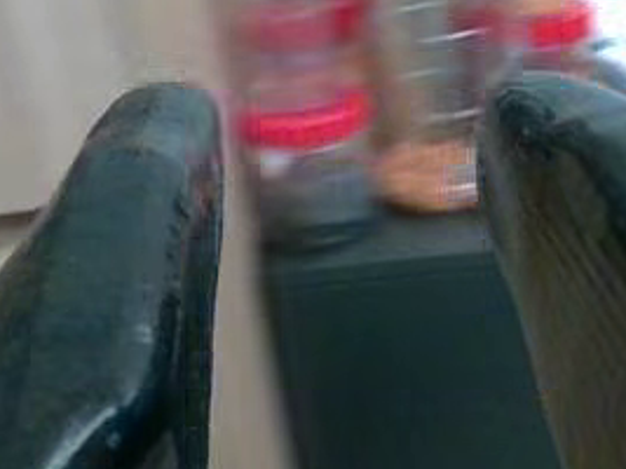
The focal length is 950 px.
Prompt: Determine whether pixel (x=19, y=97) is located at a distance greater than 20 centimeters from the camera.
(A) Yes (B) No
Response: A

